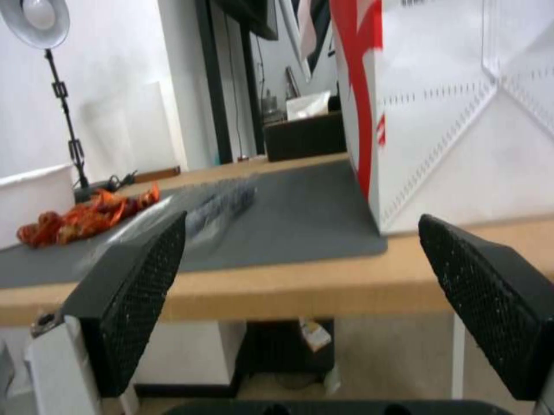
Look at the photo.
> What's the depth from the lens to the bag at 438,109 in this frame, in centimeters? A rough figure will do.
24
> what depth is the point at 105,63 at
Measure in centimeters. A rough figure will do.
94
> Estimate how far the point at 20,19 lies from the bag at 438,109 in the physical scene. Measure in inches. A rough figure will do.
35
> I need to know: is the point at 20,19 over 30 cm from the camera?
Yes.
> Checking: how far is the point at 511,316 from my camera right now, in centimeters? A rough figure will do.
7
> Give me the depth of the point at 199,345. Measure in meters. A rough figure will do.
1.15
